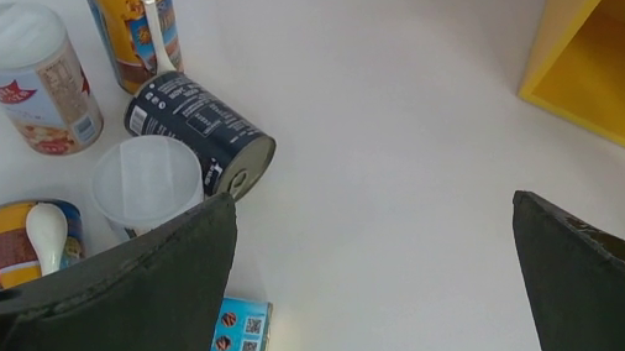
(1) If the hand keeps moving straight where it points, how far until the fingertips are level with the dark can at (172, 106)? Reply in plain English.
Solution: I'd say 19.7 centimeters.
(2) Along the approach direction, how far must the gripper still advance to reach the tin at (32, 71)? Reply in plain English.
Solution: 18.0 centimeters or so.
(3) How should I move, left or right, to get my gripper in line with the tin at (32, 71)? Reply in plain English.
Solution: Confirmed: left.
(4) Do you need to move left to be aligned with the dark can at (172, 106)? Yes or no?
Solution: yes
